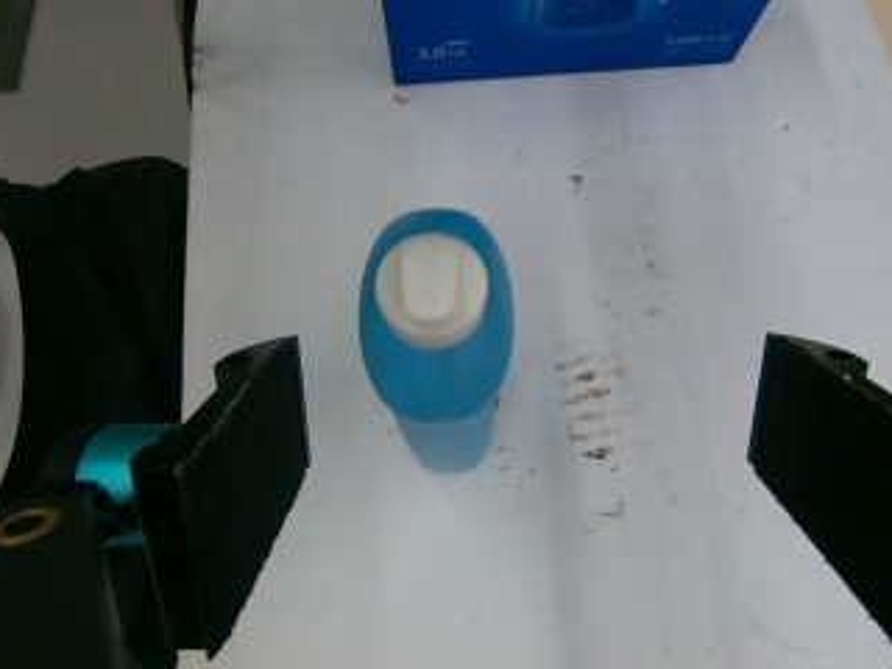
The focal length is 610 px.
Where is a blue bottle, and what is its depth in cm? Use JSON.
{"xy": [433, 299], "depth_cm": 17.1}
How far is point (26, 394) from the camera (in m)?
0.367
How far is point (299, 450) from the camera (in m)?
0.104
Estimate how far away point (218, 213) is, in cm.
39.6
